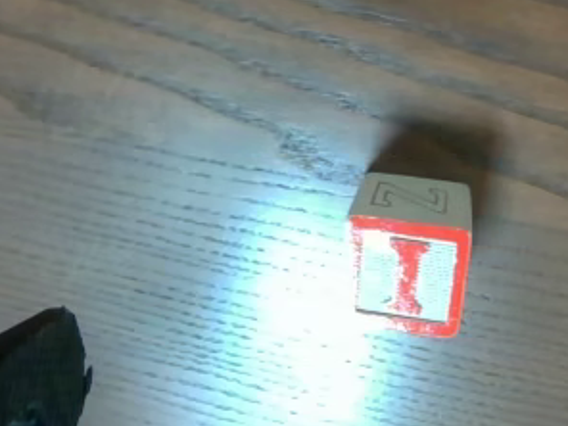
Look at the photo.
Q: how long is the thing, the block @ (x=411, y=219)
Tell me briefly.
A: Roughly 0.039 m.
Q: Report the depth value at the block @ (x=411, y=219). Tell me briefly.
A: It's about 0.147 m away.
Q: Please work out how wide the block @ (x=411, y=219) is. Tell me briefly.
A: Maybe 0.028 m.
